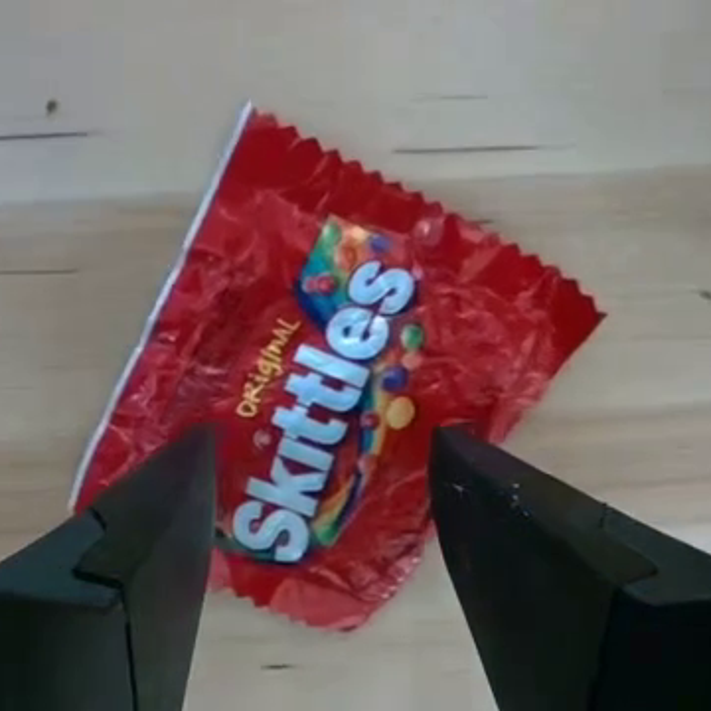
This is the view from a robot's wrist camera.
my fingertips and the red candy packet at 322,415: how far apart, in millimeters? 9 millimeters
